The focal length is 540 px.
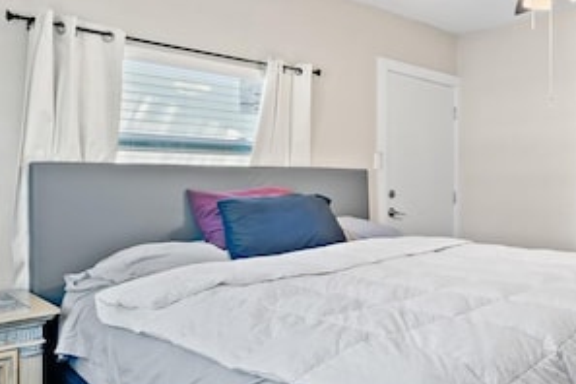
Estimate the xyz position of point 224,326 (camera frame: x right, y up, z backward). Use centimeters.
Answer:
(-16, -36, -148)

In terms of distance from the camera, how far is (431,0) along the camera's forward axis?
3.74 meters

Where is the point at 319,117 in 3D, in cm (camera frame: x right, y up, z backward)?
(23, 50, -360)

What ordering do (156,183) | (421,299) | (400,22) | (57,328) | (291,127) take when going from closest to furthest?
(421,299), (57,328), (156,183), (291,127), (400,22)

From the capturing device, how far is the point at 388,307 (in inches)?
60.5

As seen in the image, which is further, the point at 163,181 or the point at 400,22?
the point at 400,22

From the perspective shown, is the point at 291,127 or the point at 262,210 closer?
the point at 262,210

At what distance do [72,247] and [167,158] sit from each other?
2.27 ft

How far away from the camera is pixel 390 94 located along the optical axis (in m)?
4.02

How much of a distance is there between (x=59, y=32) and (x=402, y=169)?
8.19 feet

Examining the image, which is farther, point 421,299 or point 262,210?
point 262,210

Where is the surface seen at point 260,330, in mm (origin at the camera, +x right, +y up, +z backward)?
(-58, -355, -1404)

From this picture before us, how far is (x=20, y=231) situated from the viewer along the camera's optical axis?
2.48 meters

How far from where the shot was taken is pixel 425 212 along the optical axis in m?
4.28

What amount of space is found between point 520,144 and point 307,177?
193 cm

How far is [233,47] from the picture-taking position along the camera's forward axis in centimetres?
317

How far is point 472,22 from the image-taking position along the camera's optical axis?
4.18m

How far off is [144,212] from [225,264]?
883 millimetres

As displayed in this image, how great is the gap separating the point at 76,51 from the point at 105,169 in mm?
536

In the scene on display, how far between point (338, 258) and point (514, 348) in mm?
1100

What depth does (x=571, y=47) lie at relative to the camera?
3.77 m

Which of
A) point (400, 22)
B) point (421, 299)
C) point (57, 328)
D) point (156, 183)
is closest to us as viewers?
point (421, 299)

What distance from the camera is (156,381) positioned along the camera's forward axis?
1.53 meters
